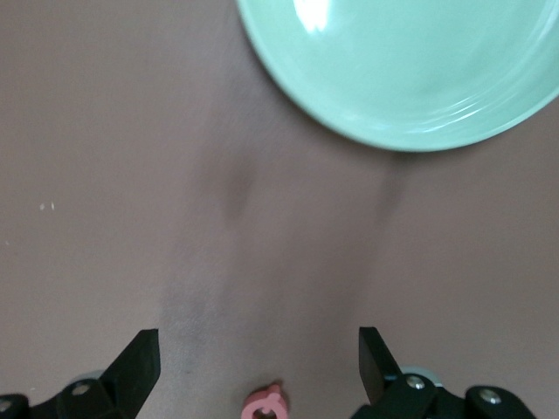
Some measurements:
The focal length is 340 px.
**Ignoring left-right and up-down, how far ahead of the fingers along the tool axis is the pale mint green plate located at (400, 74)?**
The remaining forward travel before the fingers are even with the pale mint green plate located at (400, 74) is 4.6 cm.

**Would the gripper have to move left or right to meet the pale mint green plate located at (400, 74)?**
Relative to the gripper, the pale mint green plate located at (400, 74) is on the right.

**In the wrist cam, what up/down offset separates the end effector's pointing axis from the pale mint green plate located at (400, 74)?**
From the hand camera's perspective, the pale mint green plate located at (400, 74) is offset from the gripper centerline by 13.4 cm up.

